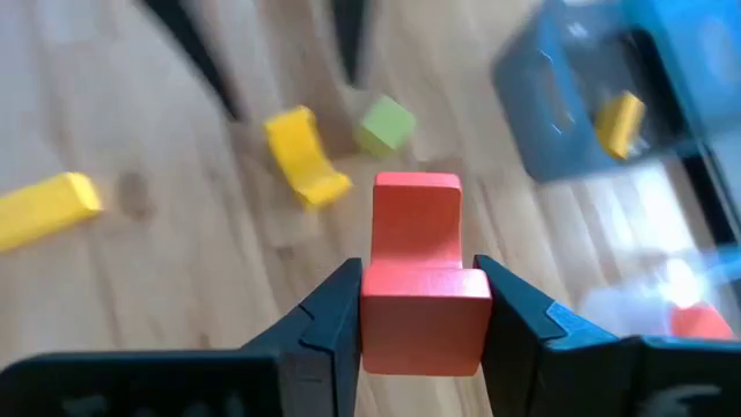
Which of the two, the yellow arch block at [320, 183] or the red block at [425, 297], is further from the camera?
The yellow arch block
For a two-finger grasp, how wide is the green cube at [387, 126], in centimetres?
3.2 centimetres
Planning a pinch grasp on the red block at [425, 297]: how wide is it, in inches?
1.1 inches
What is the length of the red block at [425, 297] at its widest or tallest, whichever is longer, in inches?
2.1 inches
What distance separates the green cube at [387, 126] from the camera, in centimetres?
26.3 centimetres
